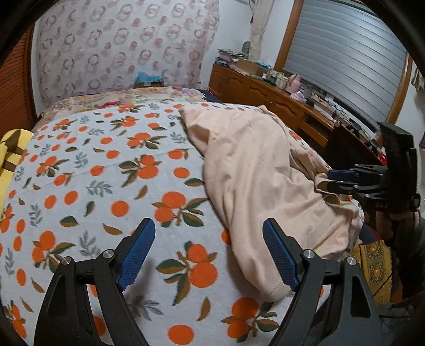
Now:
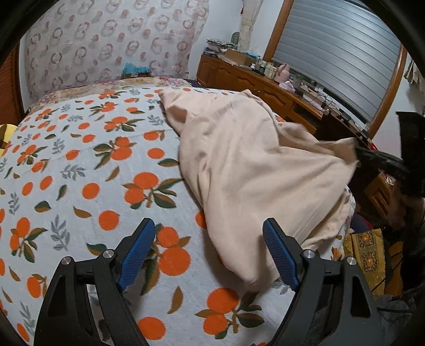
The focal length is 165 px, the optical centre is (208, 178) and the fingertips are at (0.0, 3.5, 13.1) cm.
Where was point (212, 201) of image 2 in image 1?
[236, 220]
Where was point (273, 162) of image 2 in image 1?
[288, 182]
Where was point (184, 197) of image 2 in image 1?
[210, 216]
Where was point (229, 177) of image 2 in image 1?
[250, 196]
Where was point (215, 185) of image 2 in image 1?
[238, 205]
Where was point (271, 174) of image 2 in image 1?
[286, 193]
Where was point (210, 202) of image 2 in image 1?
[234, 221]
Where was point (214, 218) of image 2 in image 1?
[237, 235]
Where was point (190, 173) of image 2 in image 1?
[215, 194]
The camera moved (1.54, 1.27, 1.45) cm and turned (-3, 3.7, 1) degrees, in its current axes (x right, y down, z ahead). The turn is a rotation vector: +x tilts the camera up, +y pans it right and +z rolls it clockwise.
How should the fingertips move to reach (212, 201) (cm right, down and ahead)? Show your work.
Match in image 1: (236, 220)
Lens distortion: too large to triangulate
Depth by eye ≈ 13.8 cm
Right of the camera = (x - centre x) · depth / focal length = (212 - 208) · 13.8 / 165 = 0.3 cm
Down from the camera = (y - centre y) · depth / focal length = (201 - 178) · 13.8 / 165 = 1.9 cm
From the fingertips = (right, down, depth) - fingertips = (0.3, 1.9, 13.8) - (0.0, 3.5, 13.1) = (0.3, -1.6, 0.7) cm
Between the fingers? maybe
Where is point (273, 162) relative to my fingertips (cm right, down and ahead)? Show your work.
Match in image 1: (288, 182)
Lens distortion: too large to triangulate
Depth by eye ≈ 17.0 cm
Right of the camera ≈ 7.1 cm
Down from the camera ≈ -1.8 cm
From the fingertips = (right, down, depth) - fingertips = (7.1, -1.8, 17.0) - (0.0, 3.5, 13.1) = (7.1, -5.3, 3.9) cm
Between the fingers? no
